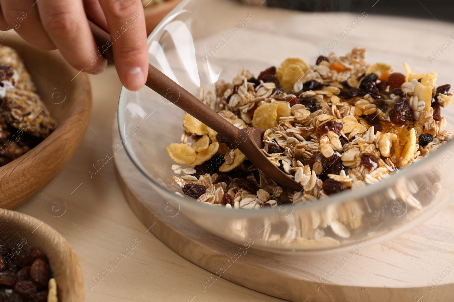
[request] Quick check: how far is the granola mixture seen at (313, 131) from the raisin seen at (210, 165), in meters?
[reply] roughly 0.057 m
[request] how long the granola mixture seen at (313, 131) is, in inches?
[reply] I'd guess 5.8 in.
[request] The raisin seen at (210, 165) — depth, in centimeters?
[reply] The raisin seen at (210, 165) sits about 27.5 cm away.
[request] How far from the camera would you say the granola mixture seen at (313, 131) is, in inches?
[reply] Its depth is about 10.5 in.
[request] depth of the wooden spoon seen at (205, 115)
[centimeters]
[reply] Roughly 25.9 cm from the viewpoint.
